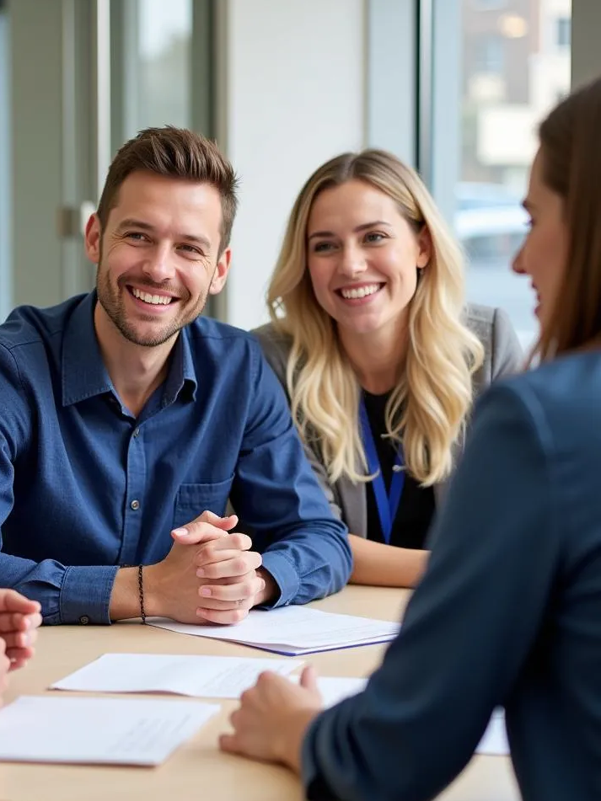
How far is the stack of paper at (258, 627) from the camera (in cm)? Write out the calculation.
Endpoints: (148, 620), (398, 627)
Actual size ≈ 22.8 cm
Size in the image = sqrt((398 - 148)^2 + (627 - 620)^2) = 250 px
Focal length ≈ 2100 px
Distance from the camera = focal length * actual size / size in the image = 2100 * 22.8 / 250 = 191.5 cm
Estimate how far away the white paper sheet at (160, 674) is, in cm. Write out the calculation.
Endpoints: (51, 688), (298, 663)
Actual size ≈ 20.9 cm
Size in the image = sqrt((298 - 51)^2 + (688 - 663)^2) = 248 px
Distance from the camera = focal length * actual size / size in the image = 2100 * 20.9 / 248 = 177.0 cm
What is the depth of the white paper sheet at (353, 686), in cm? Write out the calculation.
Endpoints: (320, 694), (506, 735)
Actual size ≈ 15.5 cm
Size in the image = sqrt((506 - 320)^2 + (735 - 694)^2) = 190 px
Distance from the camera = focal length * actual size / size in the image = 2100 * 15.5 / 190 = 171.3 cm
